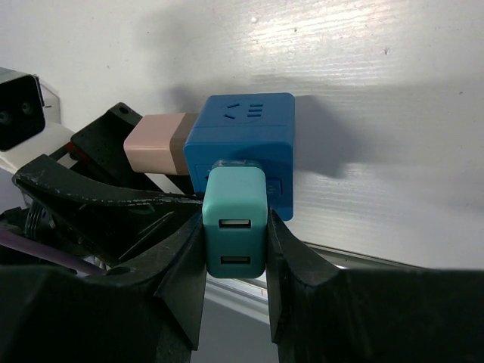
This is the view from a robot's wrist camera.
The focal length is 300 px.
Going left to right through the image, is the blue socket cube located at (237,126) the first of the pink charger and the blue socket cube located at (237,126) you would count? No
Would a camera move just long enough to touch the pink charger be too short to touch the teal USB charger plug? No
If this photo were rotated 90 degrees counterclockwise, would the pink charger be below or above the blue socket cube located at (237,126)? Below
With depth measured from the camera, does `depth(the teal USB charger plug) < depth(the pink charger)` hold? Yes
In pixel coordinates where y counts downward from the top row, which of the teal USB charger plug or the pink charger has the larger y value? The teal USB charger plug
